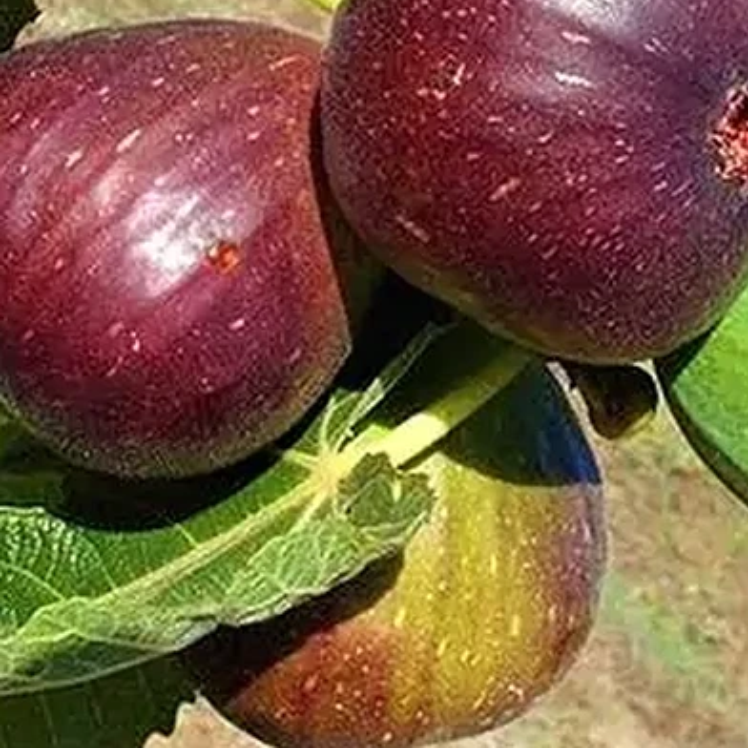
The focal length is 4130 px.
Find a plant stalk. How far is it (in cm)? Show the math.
Pixel: (447, 405)
Edges: (348, 468), (521, 348)
Size in pixels = √((521 − 348)² + (468 − 348)²) = 211 px
Real size ≈ 2.0 cm
Depth = focal length × real size ÷ size in pixels = 4130 × 2.0 ÷ 211 = 39.1 cm
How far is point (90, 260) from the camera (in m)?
0.380
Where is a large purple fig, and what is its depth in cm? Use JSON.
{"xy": [598, 77], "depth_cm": 36.0}
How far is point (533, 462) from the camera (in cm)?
41.7
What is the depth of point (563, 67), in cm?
35.9
